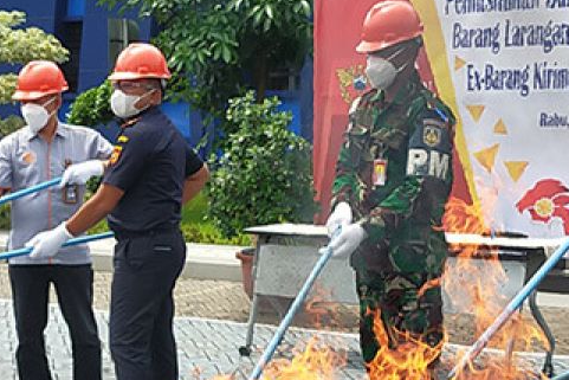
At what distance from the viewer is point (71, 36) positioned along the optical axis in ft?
75.2

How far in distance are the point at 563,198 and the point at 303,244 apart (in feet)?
10.5

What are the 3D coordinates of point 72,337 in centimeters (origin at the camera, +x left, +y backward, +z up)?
(123, -652, -86)

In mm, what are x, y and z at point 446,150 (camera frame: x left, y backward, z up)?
(-658, -4861, 156)

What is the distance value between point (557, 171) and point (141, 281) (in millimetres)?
6214

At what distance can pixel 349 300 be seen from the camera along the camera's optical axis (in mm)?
8542

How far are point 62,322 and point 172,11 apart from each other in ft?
23.8

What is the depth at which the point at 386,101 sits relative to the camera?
4932 mm

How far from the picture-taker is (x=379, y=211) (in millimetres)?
4877

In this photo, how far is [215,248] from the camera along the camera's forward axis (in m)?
13.6

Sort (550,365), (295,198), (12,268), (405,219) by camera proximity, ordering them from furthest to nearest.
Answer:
(295,198)
(550,365)
(12,268)
(405,219)

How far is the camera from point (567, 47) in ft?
35.4

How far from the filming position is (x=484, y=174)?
11127mm

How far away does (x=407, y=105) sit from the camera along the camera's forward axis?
4.89m

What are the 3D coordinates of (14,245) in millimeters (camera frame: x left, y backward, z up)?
(1600, -6619, -325)

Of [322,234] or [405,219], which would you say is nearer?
[405,219]

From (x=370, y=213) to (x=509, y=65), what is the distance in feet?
21.1

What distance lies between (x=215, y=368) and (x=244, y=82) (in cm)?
853

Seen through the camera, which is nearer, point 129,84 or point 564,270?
point 129,84

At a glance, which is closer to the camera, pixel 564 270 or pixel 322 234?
pixel 322 234

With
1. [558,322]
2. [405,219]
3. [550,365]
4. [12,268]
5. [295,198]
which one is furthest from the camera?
[295,198]

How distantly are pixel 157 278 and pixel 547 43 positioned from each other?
635 cm

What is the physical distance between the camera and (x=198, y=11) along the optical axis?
15407 mm
